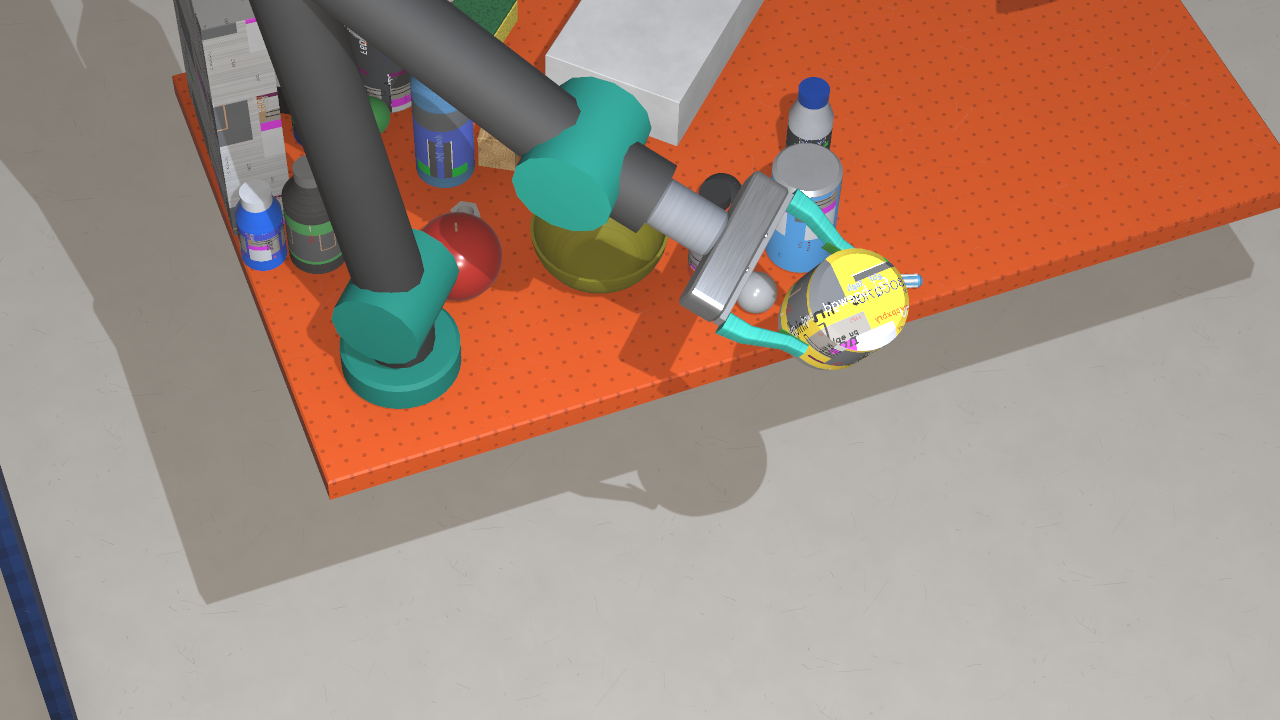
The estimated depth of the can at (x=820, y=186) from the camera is 2.45m.
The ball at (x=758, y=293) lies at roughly 2.48m from the camera.
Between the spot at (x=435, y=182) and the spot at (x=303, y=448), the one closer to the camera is the spot at (x=435, y=182).
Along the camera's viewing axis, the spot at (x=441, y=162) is 2.56m out.
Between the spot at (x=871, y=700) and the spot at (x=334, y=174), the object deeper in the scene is the spot at (x=871, y=700).
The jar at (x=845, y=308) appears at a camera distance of 2.12m.
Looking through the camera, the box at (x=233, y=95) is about 2.40m away.
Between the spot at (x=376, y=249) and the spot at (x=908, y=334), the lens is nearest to the spot at (x=376, y=249).
